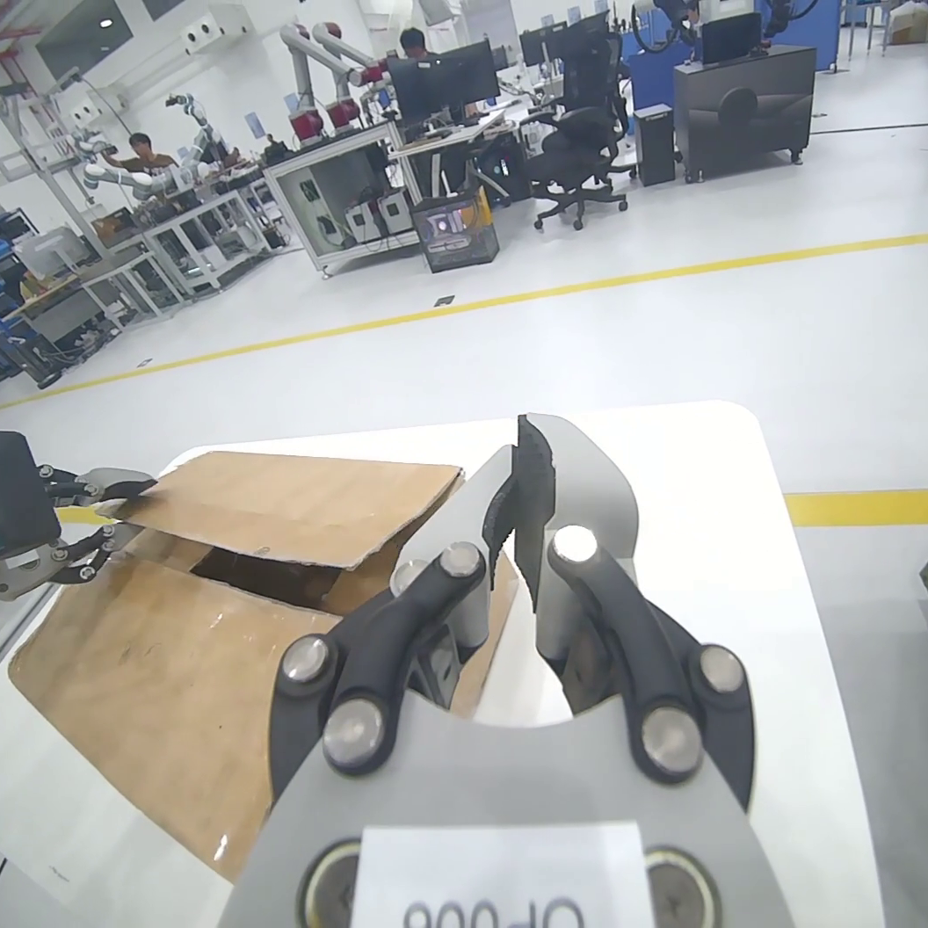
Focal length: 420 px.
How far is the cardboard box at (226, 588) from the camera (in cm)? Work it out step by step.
Real size ≈ 24.1 cm
Opposite edges: (114, 786), (301, 457)
Size in the image = √((301 - 114)² + (786 - 457)²) = 378 px
Distance = focal length · real size / size in the image = 420 · 24.1 / 378 = 26.8 cm
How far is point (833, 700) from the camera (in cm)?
28.0
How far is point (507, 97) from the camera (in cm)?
392.8
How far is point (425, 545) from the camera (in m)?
0.09
